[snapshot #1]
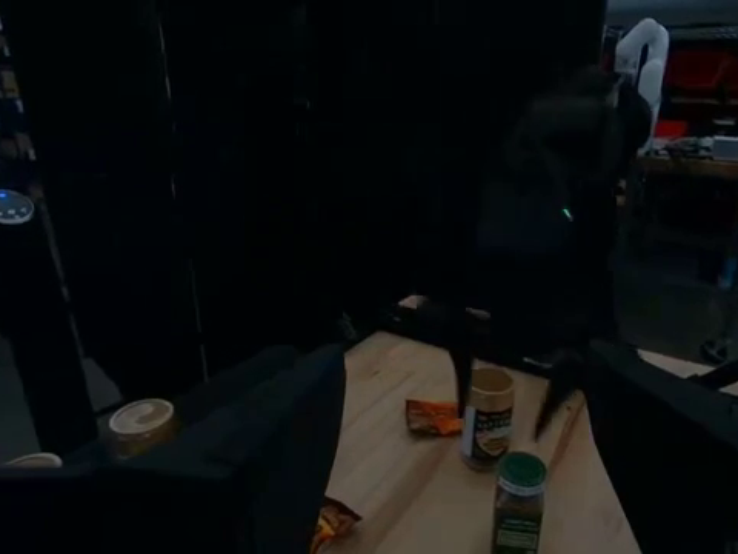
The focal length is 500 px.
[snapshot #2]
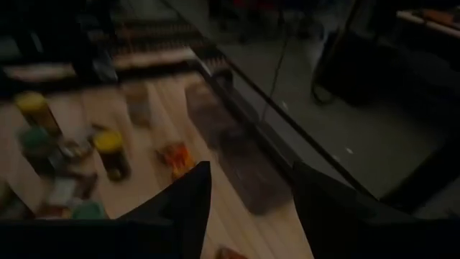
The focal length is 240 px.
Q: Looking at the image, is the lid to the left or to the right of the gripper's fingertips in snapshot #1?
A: right
